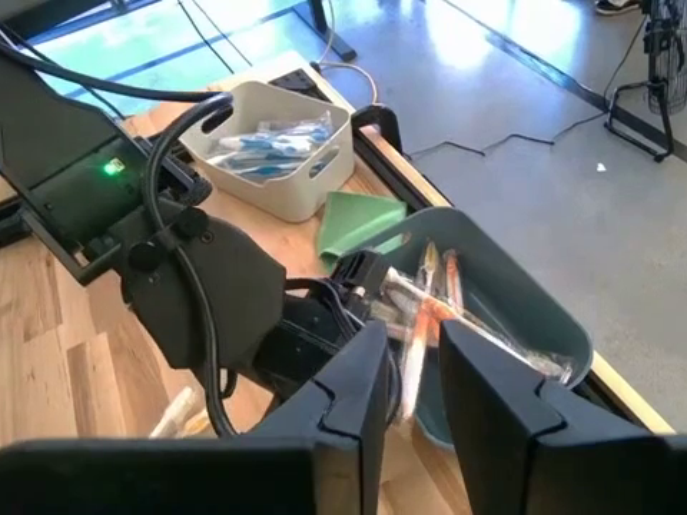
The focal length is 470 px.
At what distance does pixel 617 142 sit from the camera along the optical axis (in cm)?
169.7

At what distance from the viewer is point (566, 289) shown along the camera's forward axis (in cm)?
136.9

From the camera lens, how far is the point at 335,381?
73 millimetres

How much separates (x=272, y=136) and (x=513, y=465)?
0.539m

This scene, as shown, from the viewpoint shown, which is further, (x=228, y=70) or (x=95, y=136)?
(x=228, y=70)

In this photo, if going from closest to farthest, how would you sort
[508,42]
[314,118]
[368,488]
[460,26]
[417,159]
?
1. [368,488]
2. [314,118]
3. [417,159]
4. [508,42]
5. [460,26]

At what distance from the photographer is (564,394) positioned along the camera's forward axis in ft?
0.217

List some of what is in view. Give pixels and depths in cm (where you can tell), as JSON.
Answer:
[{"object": "orange toothbrush", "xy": [427, 318]}, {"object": "teal bin", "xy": [538, 322], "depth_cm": 37.3}]

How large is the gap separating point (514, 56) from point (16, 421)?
7.679ft

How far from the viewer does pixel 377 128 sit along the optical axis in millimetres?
633

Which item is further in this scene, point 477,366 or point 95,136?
point 95,136

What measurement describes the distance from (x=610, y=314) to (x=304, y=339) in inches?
52.11

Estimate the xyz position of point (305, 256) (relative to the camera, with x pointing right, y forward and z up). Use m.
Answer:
(-0.042, 0.533, 0.001)

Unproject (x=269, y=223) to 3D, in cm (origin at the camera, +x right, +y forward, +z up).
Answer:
(-8.9, 57.6, 4.1)

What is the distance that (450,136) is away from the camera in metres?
1.900

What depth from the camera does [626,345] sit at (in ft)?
4.043

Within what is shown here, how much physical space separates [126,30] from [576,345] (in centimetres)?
354.0

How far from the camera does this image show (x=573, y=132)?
5.832 ft
